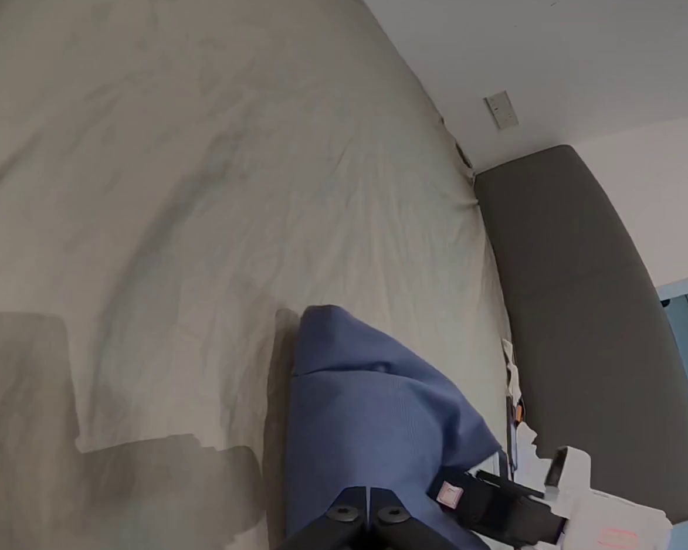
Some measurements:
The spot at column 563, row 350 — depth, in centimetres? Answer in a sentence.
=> Relative to the camera, the spot at column 563, row 350 sits at a depth of 79.9 cm.
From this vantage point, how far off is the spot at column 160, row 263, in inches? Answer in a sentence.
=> The spot at column 160, row 263 has a depth from the camera of 5.6 in.
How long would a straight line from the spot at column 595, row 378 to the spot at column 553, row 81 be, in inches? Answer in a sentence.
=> The Euclidean distance from the spot at column 595, row 378 to the spot at column 553, row 81 measures 46.3 in.
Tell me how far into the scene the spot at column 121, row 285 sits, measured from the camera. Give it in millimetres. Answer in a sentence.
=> The depth of the spot at column 121, row 285 is 123 mm.
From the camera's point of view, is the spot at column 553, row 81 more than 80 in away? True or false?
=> false
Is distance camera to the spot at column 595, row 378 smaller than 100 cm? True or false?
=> true
